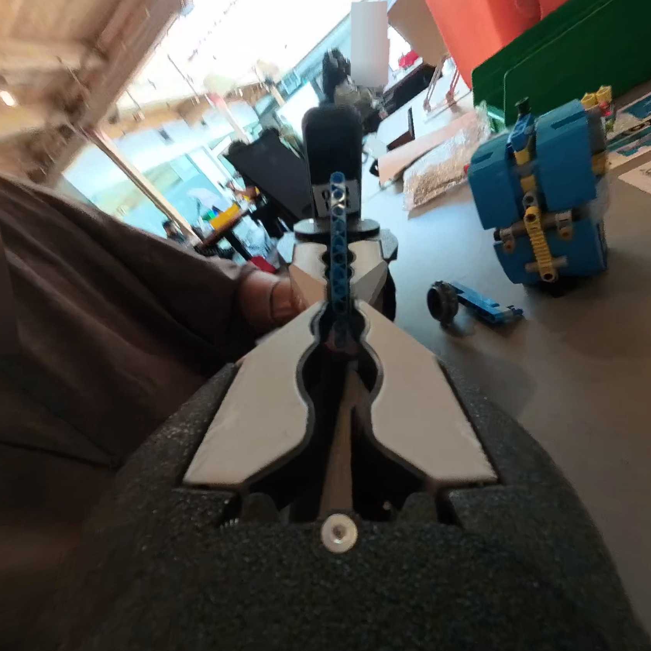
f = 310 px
Which one's nearer, the blue beam near x=338, y=252 or the blue model near x=542, y=203? blue beam
Which is closest to the camera between the point at x=471, y=255 and the point at x=526, y=454? point at x=526, y=454
Is the point at x=332, y=500 less than 0.5 meters from the camera? Yes.
